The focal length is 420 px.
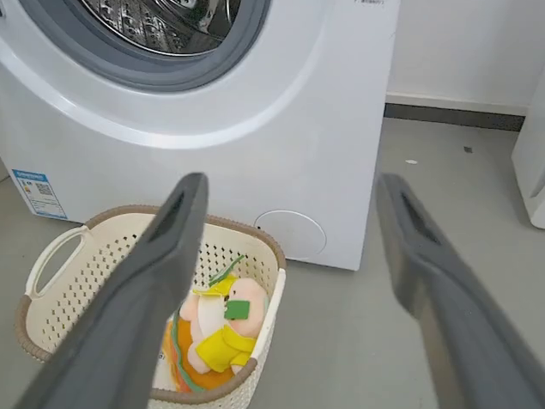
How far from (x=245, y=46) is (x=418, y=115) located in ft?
2.170

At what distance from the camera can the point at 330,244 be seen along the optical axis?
0.652 meters

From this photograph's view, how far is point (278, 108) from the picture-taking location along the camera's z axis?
510 mm

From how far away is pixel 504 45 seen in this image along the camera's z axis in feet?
2.783

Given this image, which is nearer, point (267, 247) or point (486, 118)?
point (267, 247)

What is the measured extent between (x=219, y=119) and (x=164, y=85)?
0.276 ft

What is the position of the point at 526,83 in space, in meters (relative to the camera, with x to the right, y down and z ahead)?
(0.560, -0.266, 0.893)

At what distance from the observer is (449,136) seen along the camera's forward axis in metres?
0.989

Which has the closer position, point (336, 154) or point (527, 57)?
point (336, 154)

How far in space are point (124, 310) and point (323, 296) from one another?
638mm

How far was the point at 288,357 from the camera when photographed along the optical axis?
2.041 feet

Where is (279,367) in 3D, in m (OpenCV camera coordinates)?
(0.009, 0.224, 0.611)

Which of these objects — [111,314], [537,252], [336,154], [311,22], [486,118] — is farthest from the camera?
[486,118]

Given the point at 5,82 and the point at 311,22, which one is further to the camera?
the point at 5,82

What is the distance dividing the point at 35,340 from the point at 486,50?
0.950m

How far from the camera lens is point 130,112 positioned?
590 millimetres

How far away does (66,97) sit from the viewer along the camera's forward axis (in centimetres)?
59.9

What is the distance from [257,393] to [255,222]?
23.4cm

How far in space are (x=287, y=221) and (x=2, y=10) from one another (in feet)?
1.559

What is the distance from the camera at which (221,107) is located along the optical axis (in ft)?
1.788

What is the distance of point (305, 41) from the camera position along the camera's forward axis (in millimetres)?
454

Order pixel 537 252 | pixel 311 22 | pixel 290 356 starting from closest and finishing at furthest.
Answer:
pixel 311 22 < pixel 290 356 < pixel 537 252

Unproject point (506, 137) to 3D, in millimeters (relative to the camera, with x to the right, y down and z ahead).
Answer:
(557, -161, 978)
